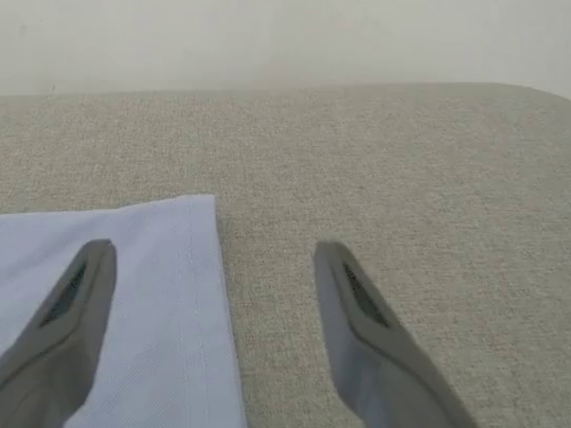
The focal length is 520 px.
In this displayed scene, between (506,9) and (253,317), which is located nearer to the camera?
(253,317)

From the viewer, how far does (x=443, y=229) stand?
0.269 m

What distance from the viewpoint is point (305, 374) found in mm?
200

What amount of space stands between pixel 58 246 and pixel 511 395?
194mm

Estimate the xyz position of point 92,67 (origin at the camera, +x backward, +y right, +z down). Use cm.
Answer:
(-49.3, -19.1, -14.5)

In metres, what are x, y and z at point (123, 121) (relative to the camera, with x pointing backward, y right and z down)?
(-0.335, -0.108, -0.062)

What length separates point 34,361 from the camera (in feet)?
0.241

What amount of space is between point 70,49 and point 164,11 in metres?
0.100

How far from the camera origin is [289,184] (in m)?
0.285

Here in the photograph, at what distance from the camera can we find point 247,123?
341 mm

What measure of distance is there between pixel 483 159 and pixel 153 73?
0.329 m

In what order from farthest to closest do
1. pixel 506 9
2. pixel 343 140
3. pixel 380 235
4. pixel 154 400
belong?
pixel 506 9 > pixel 343 140 > pixel 380 235 > pixel 154 400

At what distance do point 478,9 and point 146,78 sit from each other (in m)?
0.330

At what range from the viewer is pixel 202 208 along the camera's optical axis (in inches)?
10.11

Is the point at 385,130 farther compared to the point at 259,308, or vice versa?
the point at 385,130

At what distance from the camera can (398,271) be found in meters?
0.243

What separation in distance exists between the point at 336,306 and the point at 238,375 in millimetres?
113

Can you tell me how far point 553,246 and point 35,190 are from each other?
0.263 metres

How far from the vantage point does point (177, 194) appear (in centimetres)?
27.1

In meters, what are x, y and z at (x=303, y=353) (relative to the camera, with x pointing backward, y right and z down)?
(-0.206, 0.006, 0.053)

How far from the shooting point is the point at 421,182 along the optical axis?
29.8 centimetres

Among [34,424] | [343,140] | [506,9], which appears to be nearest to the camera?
[34,424]
